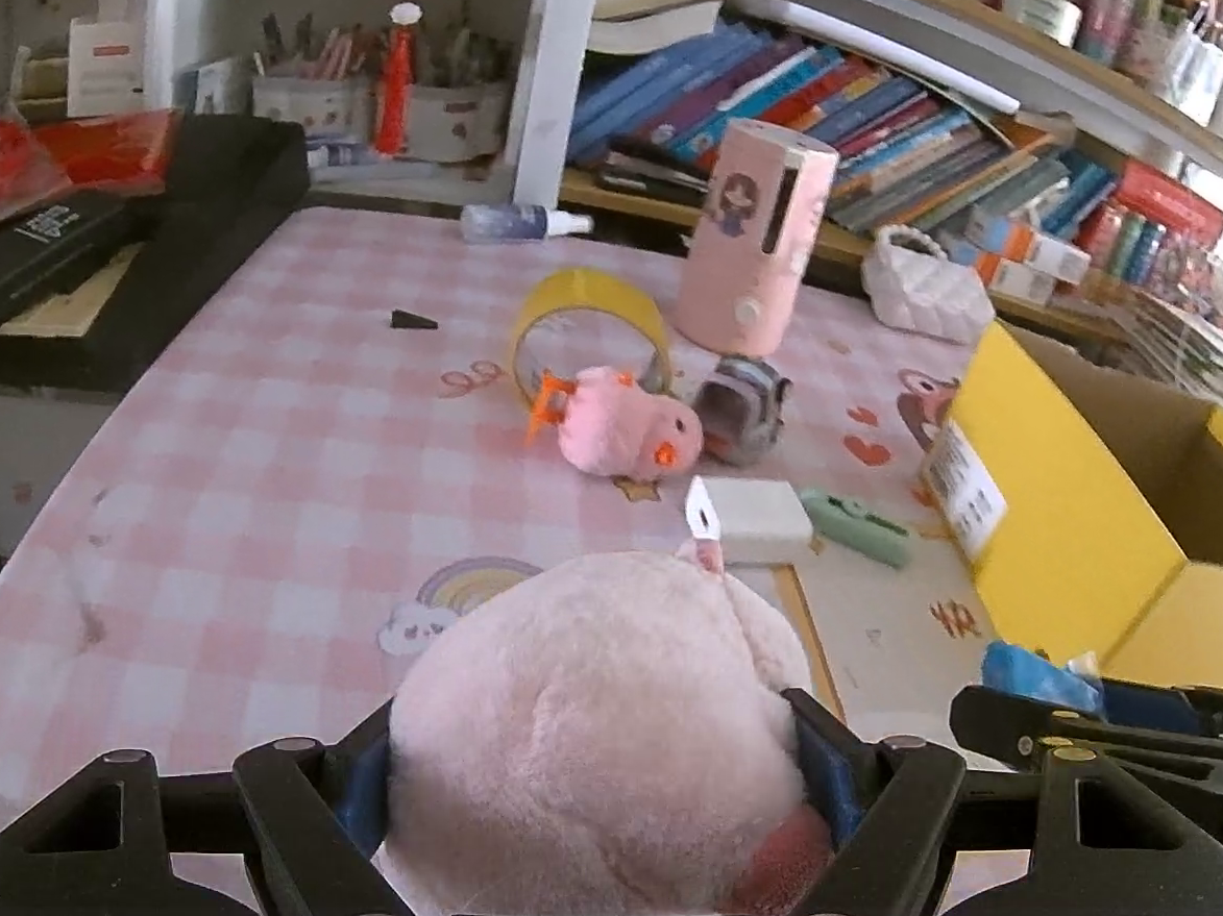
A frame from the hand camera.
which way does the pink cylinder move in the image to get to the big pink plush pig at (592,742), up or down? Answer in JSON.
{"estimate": "down"}
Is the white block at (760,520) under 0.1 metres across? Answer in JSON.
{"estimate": true}
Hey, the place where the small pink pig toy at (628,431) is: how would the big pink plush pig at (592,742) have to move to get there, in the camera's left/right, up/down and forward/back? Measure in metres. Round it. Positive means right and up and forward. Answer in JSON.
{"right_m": 0.01, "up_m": 0.07, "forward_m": 0.28}
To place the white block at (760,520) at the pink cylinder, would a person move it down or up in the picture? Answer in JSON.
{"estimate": "up"}
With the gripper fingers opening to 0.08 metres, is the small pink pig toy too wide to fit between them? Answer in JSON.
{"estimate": false}
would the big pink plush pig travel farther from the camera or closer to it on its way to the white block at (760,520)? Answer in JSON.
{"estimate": "farther"}
